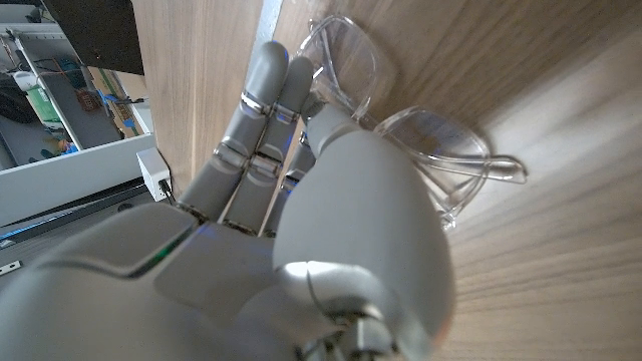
- Please tell me the depth of pixel <76, 13> as seen from the camera.
A) 34.3 inches
B) 19.3 inches
- B) 19.3 inches
- How far does the camera sit from pixel <495, 303>?
A) 2.7 inches
B) 5.4 inches
C) 1.9 inches
D) 3.8 inches
- B) 5.4 inches
- Could you estimate how far pixel <551, 174> is from the camera?
A) 27.8 inches
B) 7.4 inches
C) 14.4 inches
D) 3.8 inches
- D) 3.8 inches
- What's the camera's distance to pixel <227, 148>?
A) 2.1 inches
B) 1.2 inches
C) 4.0 inches
- C) 4.0 inches
- How far is pixel <231, 54> from where the picture was taken?
A) 13.1 inches
B) 8.1 inches
C) 5.0 inches
- B) 8.1 inches
- Estimate the distance from the camera to pixel <548, 27>.
A) 2.1 inches
B) 5.0 inches
C) 3.2 inches
- C) 3.2 inches
- Depth estimate for pixel <476, 193>, please.
A) 1.4 inches
B) 4.7 inches
C) 8.6 inches
D) 2.5 inches
- B) 4.7 inches
- In the actual world, pixel <548, 27> is how far from pixel <76, 13>?
A) 31.3 inches
B) 51.6 inches
- A) 31.3 inches
